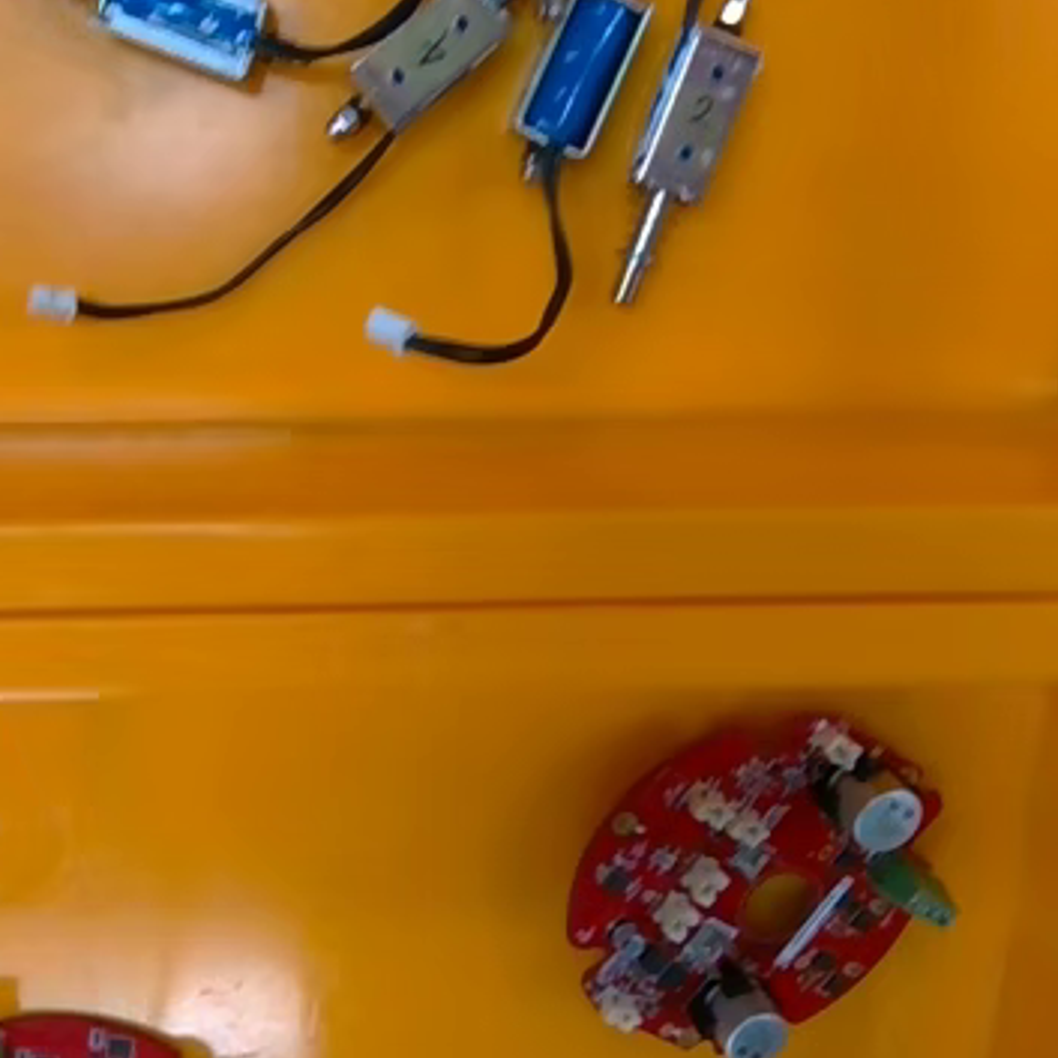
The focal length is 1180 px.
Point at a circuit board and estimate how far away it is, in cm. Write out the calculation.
Pixel: (672, 891)
Edges: (588, 997), (913, 765)
Apparent size = sqrt((913 - 588)^2 + (997 - 765)^2) = 399 px
Actual size ≈ 9.3 cm
Distance from the camera = focal length * actual size / apparent size = 1180 * 9.3 / 399 = 27.5 cm
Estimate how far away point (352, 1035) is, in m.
0.30
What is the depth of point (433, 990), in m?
0.29
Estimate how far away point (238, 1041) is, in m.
0.29
